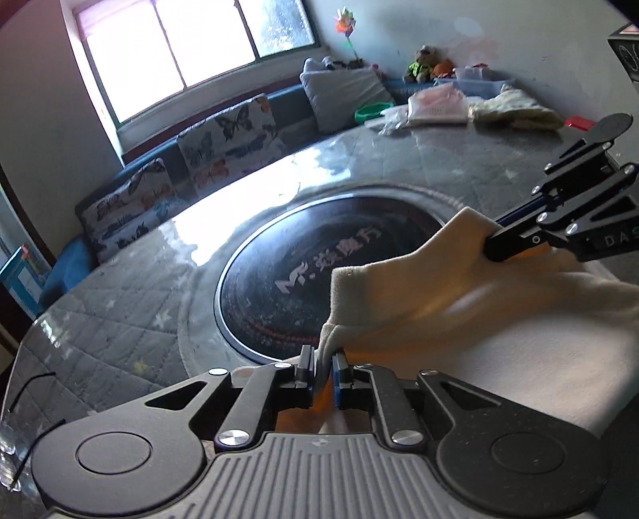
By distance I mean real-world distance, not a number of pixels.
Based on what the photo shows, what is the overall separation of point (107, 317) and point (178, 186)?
4.835 feet

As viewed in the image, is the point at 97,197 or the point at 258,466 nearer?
the point at 258,466

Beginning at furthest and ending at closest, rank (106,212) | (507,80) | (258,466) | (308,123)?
(308,123) → (106,212) → (507,80) → (258,466)

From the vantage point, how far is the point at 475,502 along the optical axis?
0.119 feet

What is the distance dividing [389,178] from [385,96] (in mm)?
1791

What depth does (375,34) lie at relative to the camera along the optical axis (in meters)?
1.67

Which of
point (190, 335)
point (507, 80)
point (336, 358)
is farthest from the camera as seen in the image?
point (507, 80)

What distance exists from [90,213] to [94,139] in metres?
0.48

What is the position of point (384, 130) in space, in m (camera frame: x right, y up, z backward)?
(0.122, 0.290, -0.510)

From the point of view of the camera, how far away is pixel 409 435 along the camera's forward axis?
0.195 ft

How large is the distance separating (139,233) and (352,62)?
195.8 centimetres

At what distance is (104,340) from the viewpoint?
279mm

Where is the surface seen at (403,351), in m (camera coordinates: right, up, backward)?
(0.046, -0.040, -0.160)

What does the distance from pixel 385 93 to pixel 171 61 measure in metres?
1.78

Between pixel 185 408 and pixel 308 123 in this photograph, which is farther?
pixel 308 123

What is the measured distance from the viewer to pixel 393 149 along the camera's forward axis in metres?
0.44

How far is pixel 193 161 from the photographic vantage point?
150.0 cm

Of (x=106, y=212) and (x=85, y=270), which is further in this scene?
(x=106, y=212)

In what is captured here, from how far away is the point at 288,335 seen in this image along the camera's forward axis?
21.9cm

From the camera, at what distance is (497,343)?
151 mm

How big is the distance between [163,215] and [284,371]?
1555 mm

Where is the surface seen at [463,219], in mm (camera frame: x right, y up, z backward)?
(85, 37, -161)

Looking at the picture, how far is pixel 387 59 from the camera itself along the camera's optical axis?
1772 mm
